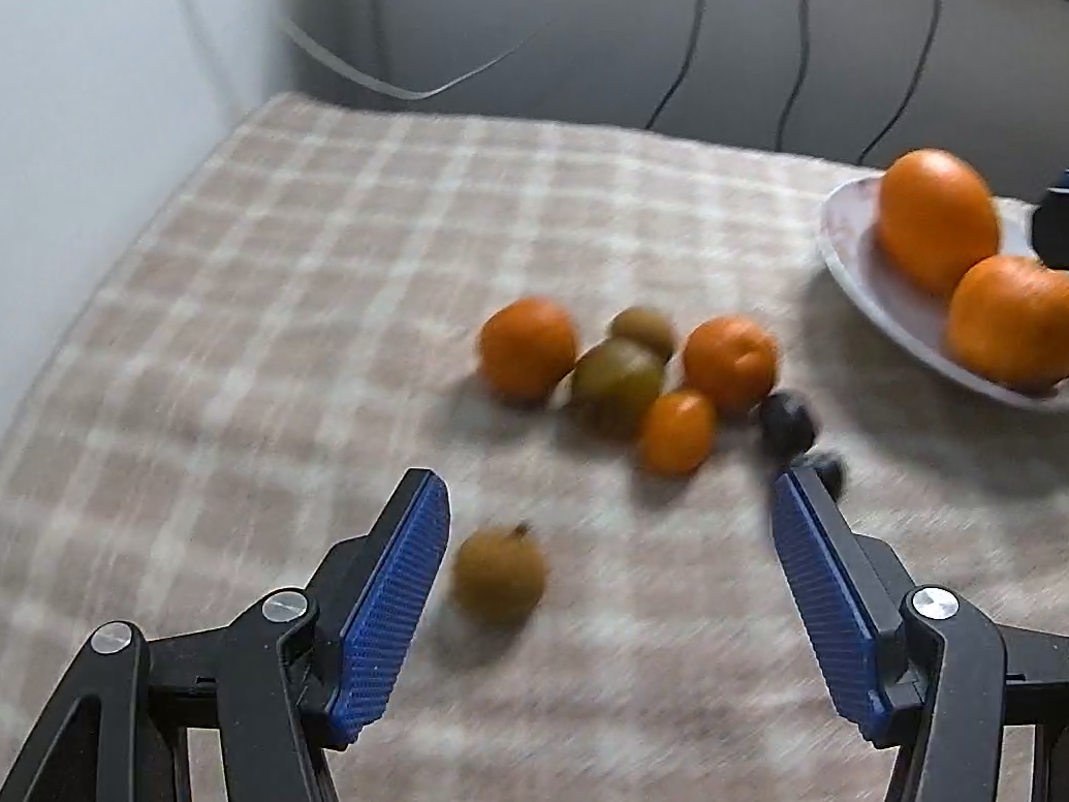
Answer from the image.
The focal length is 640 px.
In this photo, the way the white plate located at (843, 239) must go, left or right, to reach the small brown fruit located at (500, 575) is left.
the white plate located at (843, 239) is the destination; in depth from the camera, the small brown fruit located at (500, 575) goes farther
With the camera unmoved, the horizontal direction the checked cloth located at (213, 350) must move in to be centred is right.
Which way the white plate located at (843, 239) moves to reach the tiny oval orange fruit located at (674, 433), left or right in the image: left.
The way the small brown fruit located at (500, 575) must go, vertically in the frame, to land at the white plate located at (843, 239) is up.
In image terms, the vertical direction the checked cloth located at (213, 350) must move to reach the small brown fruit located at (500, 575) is down.
